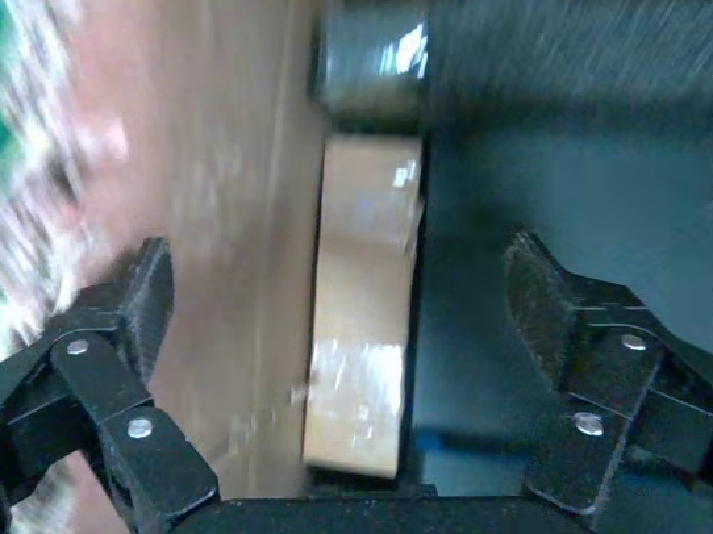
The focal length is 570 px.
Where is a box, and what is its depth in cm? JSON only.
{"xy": [362, 300], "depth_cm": 29.6}
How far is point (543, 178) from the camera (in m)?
0.311
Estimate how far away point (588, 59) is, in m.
0.230
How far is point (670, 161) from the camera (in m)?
0.296
